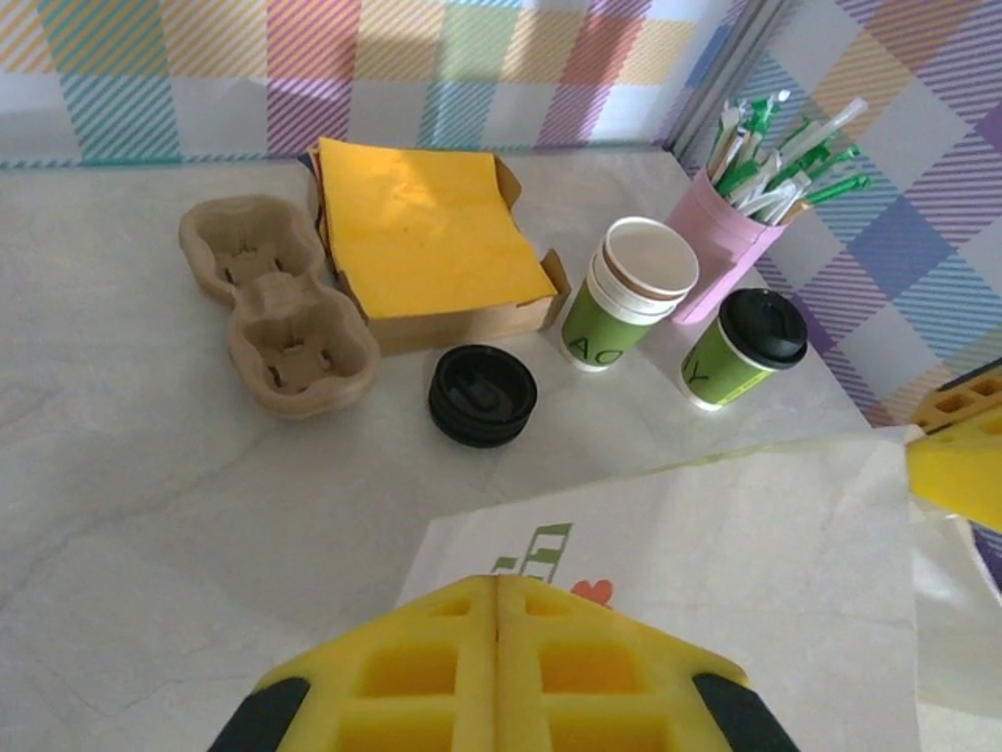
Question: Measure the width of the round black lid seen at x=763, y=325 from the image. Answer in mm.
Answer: Something like 84 millimetres.

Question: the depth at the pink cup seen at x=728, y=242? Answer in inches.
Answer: The pink cup seen at x=728, y=242 sits about 23.8 inches away.

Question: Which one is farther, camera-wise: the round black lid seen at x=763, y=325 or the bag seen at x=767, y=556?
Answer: I think the round black lid.

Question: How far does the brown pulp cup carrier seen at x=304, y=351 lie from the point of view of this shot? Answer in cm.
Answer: Close to 51.9 centimetres.

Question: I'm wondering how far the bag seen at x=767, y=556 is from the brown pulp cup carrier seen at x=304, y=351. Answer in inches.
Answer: About 16.3 inches, straight-line.

